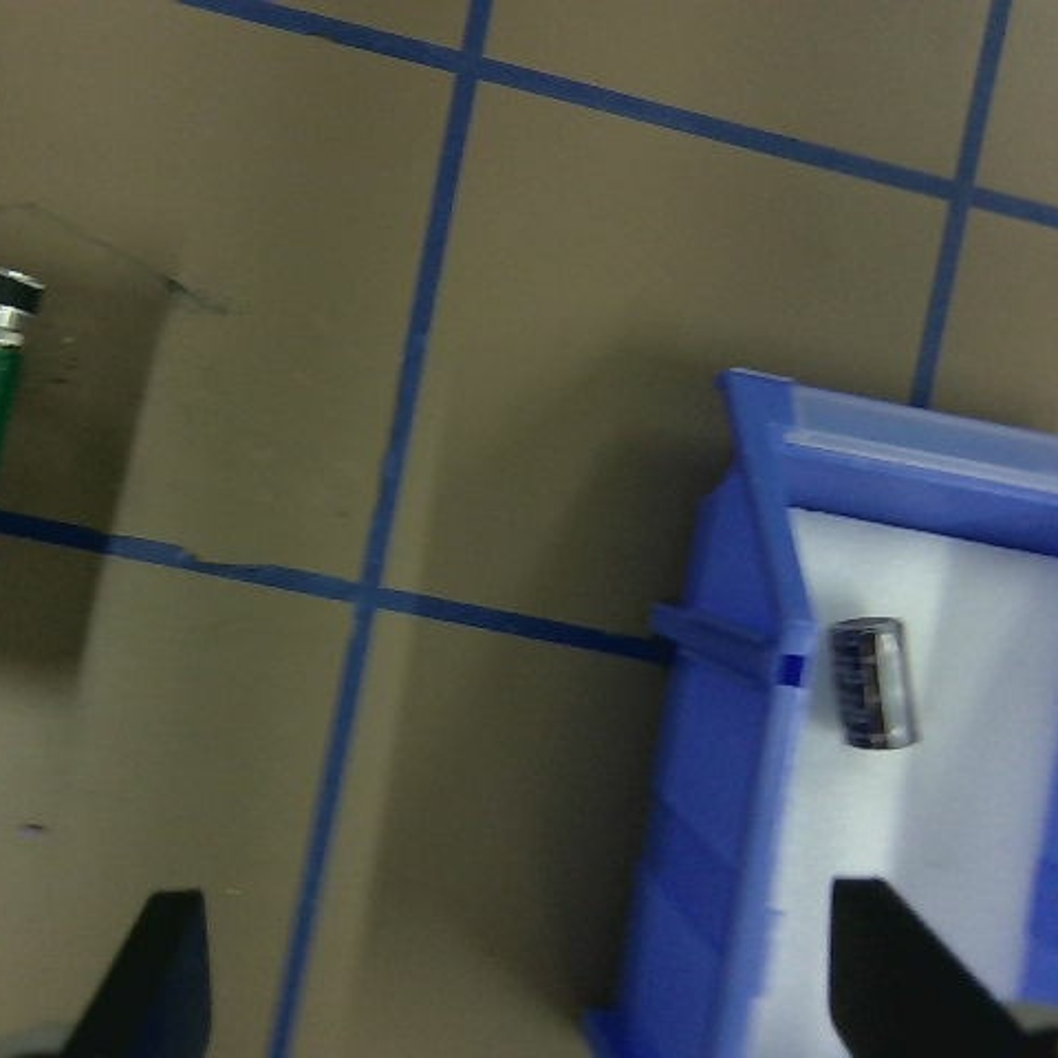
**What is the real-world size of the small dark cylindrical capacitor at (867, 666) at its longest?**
2.3 inches

